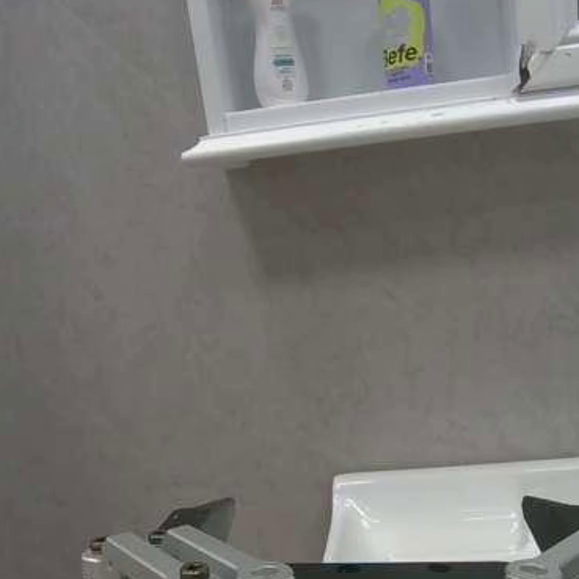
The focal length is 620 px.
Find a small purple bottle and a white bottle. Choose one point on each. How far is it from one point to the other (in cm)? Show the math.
Small purple bottle: at (405, 21), depth: about 52.7 cm
White bottle: at (280, 76), depth: about 56.0 cm
Gap in the image plane: about 11.6 cm
Depth gap = 56.0 - 52.7 = 3.3 cm
Distance = sqrt(gap in the image plane^2 + depth gap^2) = sqrt(11.6^2 + 3.3^2) = 12.1 cm
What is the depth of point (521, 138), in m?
0.616
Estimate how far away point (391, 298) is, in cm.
68.3
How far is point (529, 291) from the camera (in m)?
0.666
